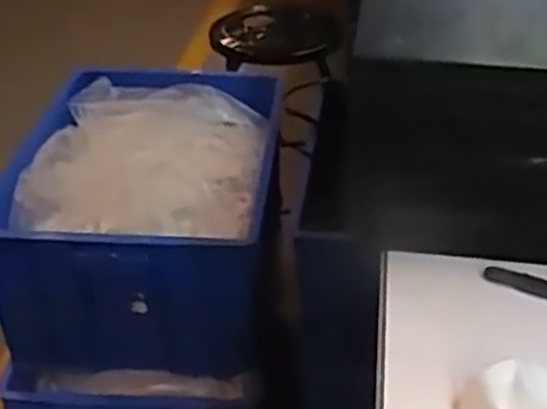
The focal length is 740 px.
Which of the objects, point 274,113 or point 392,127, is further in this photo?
point 274,113

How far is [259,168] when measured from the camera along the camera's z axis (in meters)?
1.241

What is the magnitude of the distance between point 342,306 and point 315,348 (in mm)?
92

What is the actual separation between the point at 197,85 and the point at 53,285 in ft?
1.616

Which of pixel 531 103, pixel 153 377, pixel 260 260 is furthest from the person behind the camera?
pixel 153 377

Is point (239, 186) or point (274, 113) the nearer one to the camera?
point (239, 186)

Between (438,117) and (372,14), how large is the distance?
9.8 centimetres

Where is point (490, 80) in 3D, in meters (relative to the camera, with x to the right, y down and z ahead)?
(0.133, -0.076, 0.447)

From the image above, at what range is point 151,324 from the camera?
1.160 m

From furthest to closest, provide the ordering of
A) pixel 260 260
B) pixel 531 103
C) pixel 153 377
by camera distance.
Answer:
1. pixel 153 377
2. pixel 260 260
3. pixel 531 103

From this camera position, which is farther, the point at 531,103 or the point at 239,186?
the point at 239,186

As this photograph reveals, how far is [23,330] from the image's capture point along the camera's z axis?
45.17 inches

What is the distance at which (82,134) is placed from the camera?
1303 millimetres

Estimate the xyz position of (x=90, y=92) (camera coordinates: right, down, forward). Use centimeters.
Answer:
(-32.8, -20.3, 134.2)

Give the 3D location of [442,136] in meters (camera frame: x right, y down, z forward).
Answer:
(0.111, -0.045, 0.481)

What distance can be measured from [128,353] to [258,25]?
0.855 metres

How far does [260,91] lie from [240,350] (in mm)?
492

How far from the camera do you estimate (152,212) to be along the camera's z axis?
117.8cm

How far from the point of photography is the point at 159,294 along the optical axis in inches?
43.90

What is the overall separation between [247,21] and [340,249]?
0.800 meters

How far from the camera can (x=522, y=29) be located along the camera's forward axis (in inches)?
19.37

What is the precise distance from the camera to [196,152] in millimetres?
1264

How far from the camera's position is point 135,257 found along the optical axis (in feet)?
3.436
